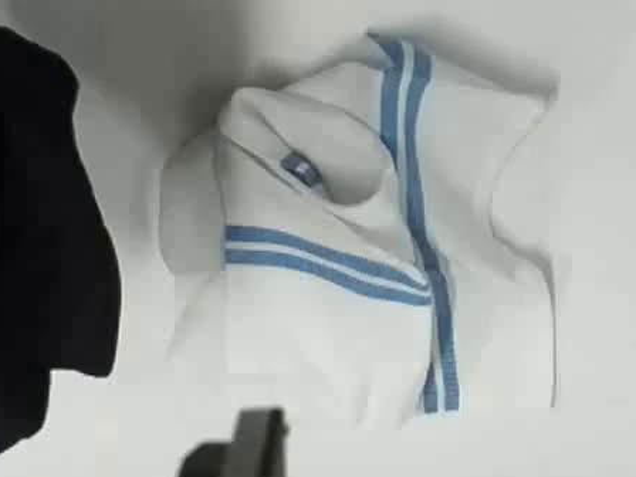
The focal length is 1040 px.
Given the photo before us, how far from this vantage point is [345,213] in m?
0.569

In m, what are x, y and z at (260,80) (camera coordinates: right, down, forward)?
(-0.032, -0.090, 0.614)

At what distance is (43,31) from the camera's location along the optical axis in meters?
0.627

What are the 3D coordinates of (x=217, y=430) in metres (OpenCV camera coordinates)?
(-0.069, 0.134, 0.719)

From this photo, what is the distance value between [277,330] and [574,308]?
0.616 feet

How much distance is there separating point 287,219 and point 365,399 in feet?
0.468

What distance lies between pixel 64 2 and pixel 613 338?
1.272 ft

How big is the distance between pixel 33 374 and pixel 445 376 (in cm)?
29.7

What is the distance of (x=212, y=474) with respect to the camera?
0.460 ft

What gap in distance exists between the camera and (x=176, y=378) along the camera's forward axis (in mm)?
701

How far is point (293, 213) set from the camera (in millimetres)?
592

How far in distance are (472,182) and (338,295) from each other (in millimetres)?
106

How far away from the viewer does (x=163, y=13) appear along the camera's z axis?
1.991ft

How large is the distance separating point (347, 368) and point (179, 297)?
0.384ft

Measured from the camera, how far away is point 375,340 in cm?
64.2

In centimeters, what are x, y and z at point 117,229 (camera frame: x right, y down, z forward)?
(-12.7, -0.5, 67.2)

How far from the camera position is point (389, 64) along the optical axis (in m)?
0.579

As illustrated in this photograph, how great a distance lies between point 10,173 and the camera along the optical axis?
1.327 feet
